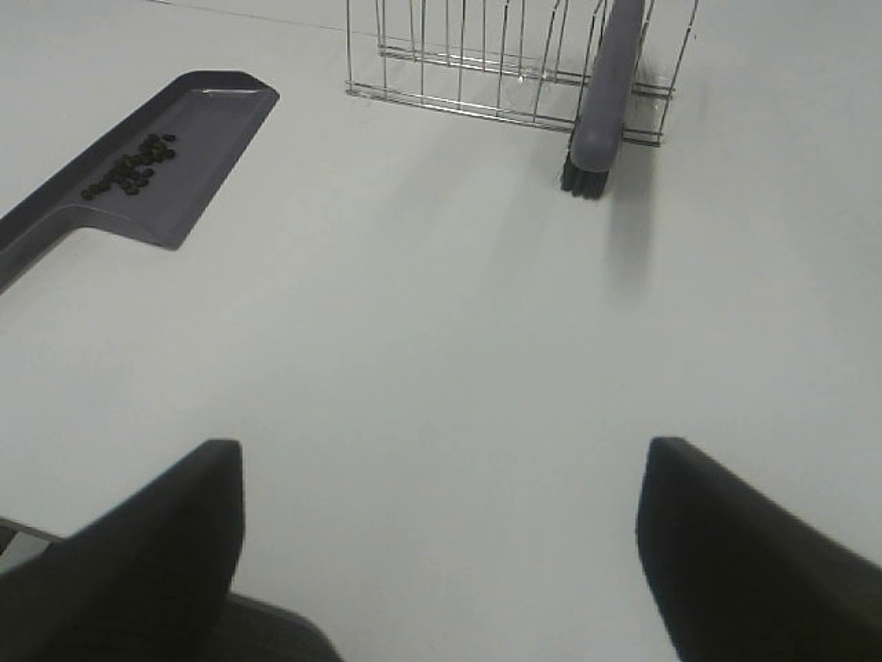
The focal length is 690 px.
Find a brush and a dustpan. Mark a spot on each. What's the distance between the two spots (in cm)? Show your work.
Brush: pixel (607, 90), depth ≈ 47.0 cm
Dustpan: pixel (153, 157), depth ≈ 57.8 cm
Difference across the image ≈ 35.2 cm
Depth difference = 57.8 − 47.0 = 10.8 cm
Distance = √(difference across the image² + depth difference²) = √(35.2² + 10.8²) = 36.8 cm
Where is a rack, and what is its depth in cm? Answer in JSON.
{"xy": [483, 62], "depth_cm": 70.1}
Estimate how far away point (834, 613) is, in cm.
6.9
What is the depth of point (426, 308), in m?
0.479
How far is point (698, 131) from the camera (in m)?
0.626
